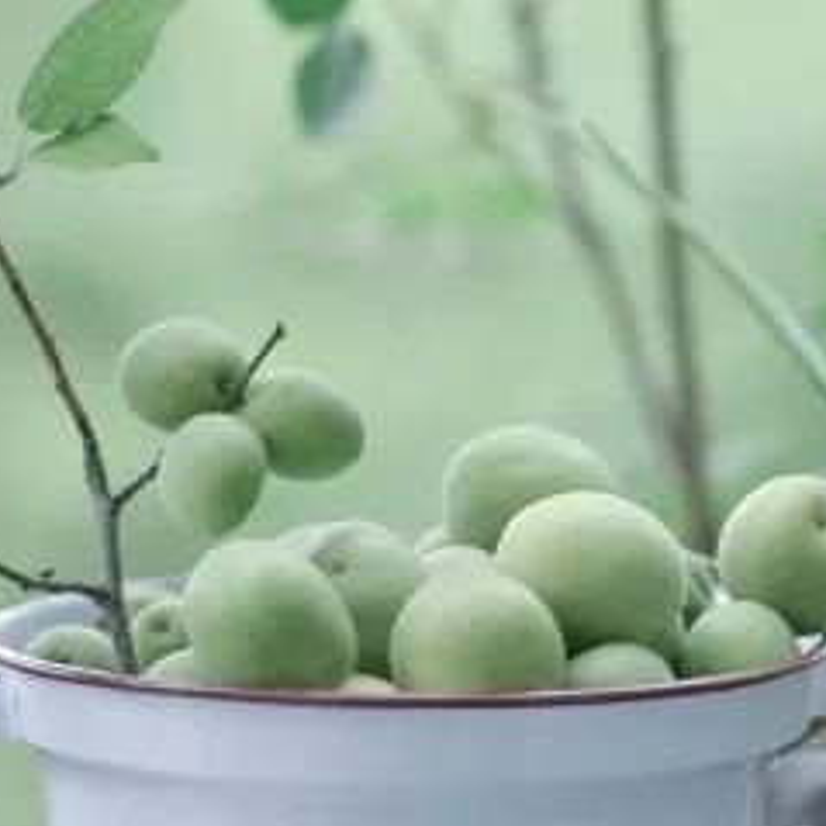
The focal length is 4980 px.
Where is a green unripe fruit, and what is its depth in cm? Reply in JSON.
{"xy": [596, 565], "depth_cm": 100.5}
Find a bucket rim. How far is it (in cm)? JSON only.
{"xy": [392, 703], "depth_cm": 96.1}
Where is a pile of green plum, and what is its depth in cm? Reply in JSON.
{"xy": [468, 571], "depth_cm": 99.6}
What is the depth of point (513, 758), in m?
0.97
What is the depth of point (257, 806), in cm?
97.7
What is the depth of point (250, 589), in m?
0.97
